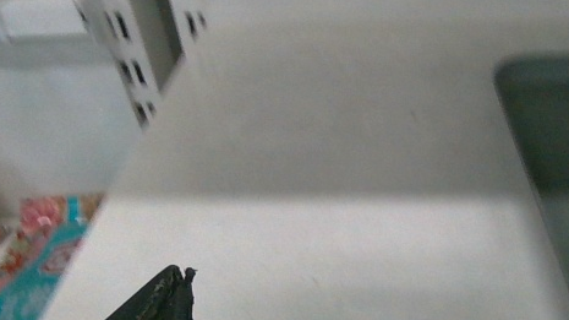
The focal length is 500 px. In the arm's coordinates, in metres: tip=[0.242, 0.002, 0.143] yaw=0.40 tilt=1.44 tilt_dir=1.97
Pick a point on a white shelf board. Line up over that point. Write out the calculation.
White shelf board: at (346, 278)
Spot straight below the gripper: below the picture
Gap right in the picture: about -0.009 m
Gap up in the picture: about 0.084 m
Picture right, in the arm's axes = (cos(yaw), sin(yaw)) = (cos(0.40), sin(0.40)) = (0.921, 0.389)
Picture up, in the arm's axes = (-sin(yaw), cos(yaw)) = (-0.389, 0.921)
Move = gap right * picture right + gap up * picture up = -0.009 * (0.921, 0.389) + 0.084 * (-0.389, 0.921) = (-0.041, 0.074) m
Target = tip + move = (0.242, 0.002) + (-0.041, 0.074) = (0.201, 0.076) m
Distance to move = sqrt((-0.041)^2 + 0.074^2) = 0.085 m
Lined up before the move (within 0.02 m)? 0.085 >= 0.02, so no
